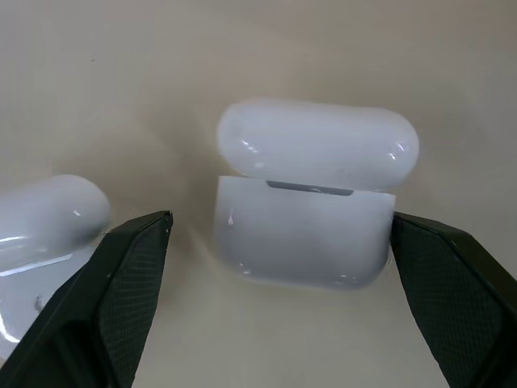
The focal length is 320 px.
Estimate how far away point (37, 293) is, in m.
0.09
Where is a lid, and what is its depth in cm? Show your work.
Pixel: (305, 143)
Opposite edges: (218, 136), (418, 153)
Apparent size = sqrt((418 - 218)**2 + (153 - 136)**2) = 201 px
Actual size ~ 4.8 cm
Depth = focal length * actual size / apparent size = 320 * 4.8 / 201 = 7.6 cm
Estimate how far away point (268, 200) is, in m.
0.08
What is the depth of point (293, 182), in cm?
7.9
